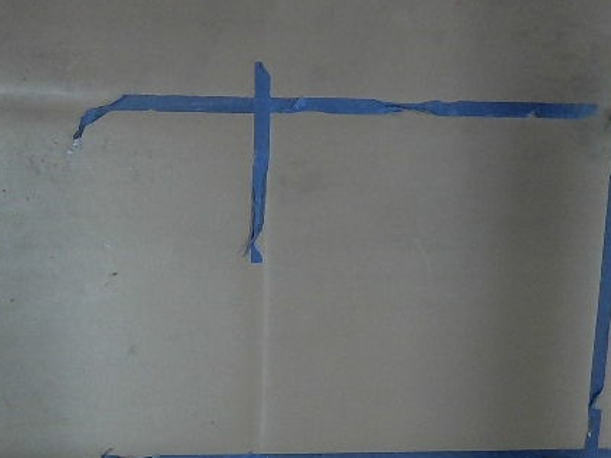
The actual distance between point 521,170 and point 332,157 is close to 13 cm.
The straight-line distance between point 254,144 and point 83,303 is 15 cm.
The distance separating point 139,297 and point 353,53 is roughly 21 cm.
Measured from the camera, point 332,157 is 43 cm away.
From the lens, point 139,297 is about 43 cm away.
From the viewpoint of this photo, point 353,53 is 42 cm away.
